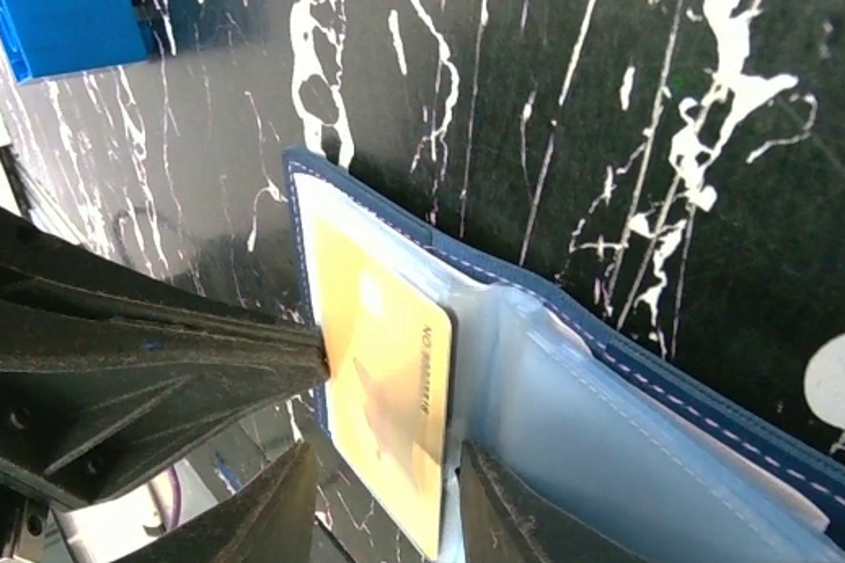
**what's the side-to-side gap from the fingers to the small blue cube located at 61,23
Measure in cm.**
Left: 10.3 cm.

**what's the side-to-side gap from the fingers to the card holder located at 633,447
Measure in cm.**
Right: 3.9 cm.

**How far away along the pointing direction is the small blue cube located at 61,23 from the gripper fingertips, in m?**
0.130 m.

